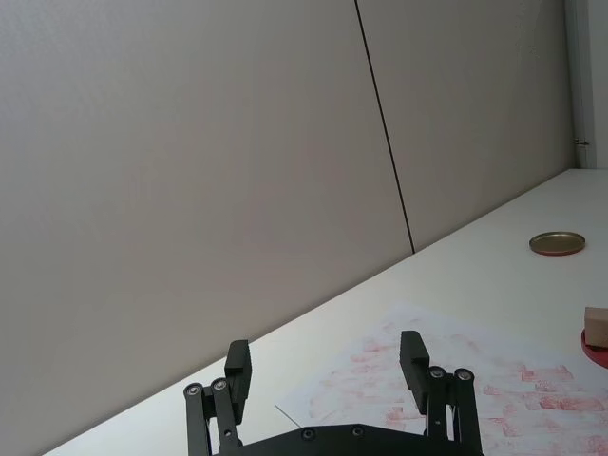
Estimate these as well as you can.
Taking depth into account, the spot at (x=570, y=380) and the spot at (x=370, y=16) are 491mm apart.
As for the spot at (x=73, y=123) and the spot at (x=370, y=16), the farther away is the spot at (x=370, y=16).
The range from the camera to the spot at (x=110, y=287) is 420mm.
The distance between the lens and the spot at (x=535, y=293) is 433mm.
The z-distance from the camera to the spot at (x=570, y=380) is 310mm.
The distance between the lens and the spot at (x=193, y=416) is 149mm.
